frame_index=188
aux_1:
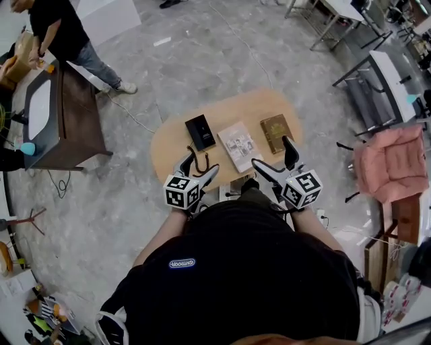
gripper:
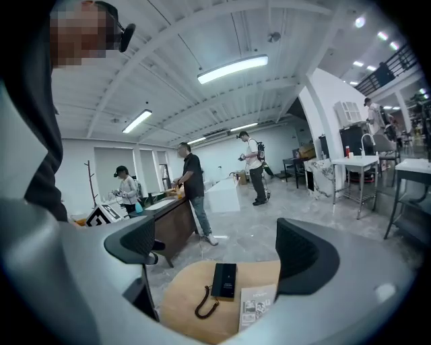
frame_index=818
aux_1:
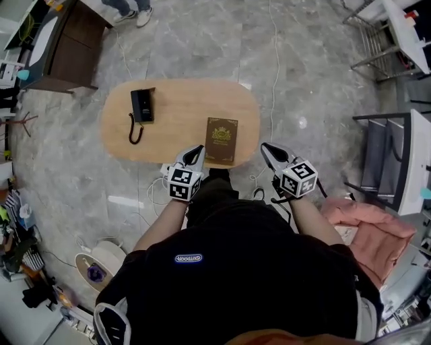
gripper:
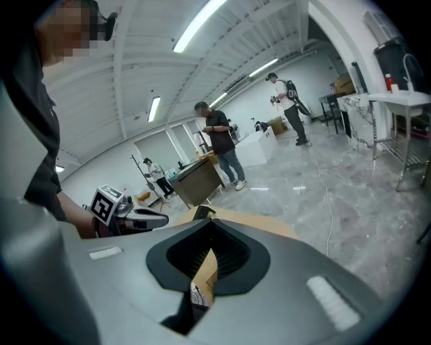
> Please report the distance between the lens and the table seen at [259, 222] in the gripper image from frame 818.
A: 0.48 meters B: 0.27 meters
A
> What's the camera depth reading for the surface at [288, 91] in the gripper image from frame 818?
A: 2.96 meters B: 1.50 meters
B
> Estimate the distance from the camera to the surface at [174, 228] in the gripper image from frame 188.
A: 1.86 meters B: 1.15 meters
B
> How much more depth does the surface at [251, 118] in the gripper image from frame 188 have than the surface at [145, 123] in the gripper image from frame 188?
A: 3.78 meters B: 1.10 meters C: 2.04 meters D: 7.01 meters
B
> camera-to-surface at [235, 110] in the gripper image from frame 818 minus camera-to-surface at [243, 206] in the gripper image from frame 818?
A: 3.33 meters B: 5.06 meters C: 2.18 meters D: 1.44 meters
A
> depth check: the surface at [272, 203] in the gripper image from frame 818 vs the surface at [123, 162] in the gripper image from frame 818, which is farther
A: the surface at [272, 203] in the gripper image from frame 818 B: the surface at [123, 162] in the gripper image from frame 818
B
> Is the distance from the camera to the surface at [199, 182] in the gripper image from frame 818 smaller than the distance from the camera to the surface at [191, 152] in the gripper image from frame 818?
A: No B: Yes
B
